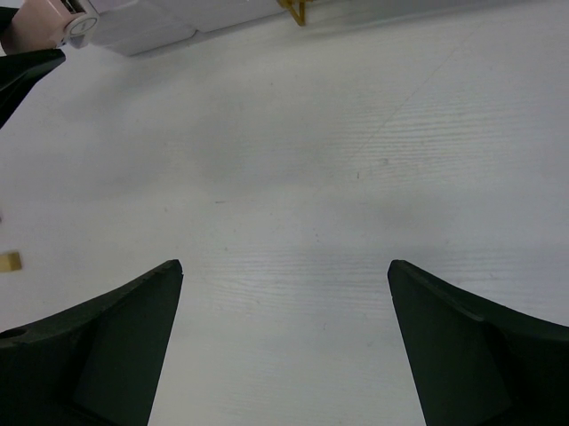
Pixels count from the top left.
Quick one: is the small tan block leftward of the tool tip? Answer yes or no.
Answer:
yes
Quick one: is the white compartmented organizer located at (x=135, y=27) leftward of the tool tip? Answer yes or no.
Answer:
yes
The small tan block: still ahead of the fingertips after they advance 30 cm in the direction they face? Answer yes or no.
Answer:
no
Along the approach axis only, how far from the fingertips to the white compartmented organizer in centimeters? Reply in plain English.
Answer:
22.5 cm in the pointing direction.
